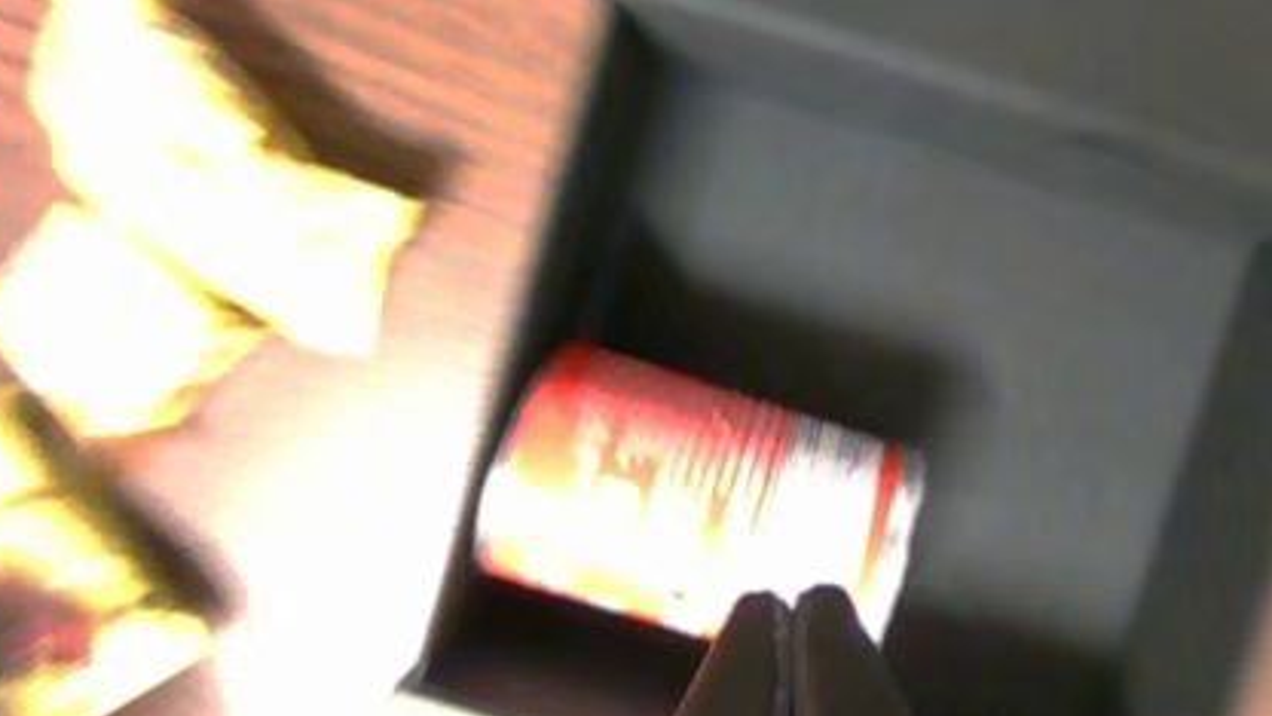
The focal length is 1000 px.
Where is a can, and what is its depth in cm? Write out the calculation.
Pixel: (680, 497)
Edge pixels: (501, 449), (904, 571)
Span in pixels = √((904 − 501)² + (571 − 449)²) = 421 px
Actual span ≈ 10.6 cm
Distance = focal length × actual span ÷ span in pixels = 1000 × 10.6 ÷ 421 = 25.2 cm
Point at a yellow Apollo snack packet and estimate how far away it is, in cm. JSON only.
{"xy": [178, 154], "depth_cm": 28.3}
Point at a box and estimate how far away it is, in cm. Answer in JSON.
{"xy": [992, 179], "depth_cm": 30.8}
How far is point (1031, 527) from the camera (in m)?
0.31
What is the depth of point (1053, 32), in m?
0.24
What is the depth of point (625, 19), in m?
0.25
